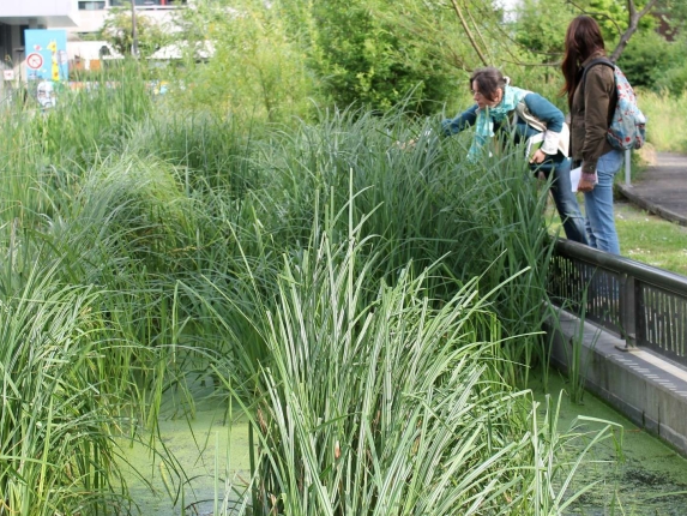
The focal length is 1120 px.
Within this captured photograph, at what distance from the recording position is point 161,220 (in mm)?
6268

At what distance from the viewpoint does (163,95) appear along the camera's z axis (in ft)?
42.0

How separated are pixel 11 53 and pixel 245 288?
65649mm

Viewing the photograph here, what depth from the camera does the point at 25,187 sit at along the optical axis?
681 cm

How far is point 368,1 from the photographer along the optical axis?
467 inches

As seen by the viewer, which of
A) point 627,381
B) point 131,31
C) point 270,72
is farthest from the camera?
point 131,31

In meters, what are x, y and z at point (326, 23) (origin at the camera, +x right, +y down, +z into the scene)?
(-0.19, -2.70, 12.92)

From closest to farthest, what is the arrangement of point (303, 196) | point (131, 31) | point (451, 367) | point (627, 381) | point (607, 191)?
point (451, 367), point (627, 381), point (303, 196), point (607, 191), point (131, 31)

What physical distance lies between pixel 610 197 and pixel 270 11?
24.1ft

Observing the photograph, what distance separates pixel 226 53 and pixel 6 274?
24.8 ft

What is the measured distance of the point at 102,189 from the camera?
6007 mm

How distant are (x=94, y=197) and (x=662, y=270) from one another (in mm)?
2962

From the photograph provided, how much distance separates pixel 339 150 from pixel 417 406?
3048mm

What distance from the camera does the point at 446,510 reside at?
257 cm

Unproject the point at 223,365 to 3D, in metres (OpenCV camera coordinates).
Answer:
(-0.38, 0.34, 3.59)

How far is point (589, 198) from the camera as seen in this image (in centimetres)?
642

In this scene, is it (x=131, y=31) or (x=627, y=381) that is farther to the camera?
(x=131, y=31)

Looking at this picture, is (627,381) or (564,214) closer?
(627,381)

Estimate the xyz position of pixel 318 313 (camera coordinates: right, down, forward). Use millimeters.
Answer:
(-70, 156, 3131)

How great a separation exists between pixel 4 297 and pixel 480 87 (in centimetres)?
343

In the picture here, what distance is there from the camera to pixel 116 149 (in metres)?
8.59

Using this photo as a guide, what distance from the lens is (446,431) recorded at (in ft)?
8.83

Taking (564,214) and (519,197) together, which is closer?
(519,197)
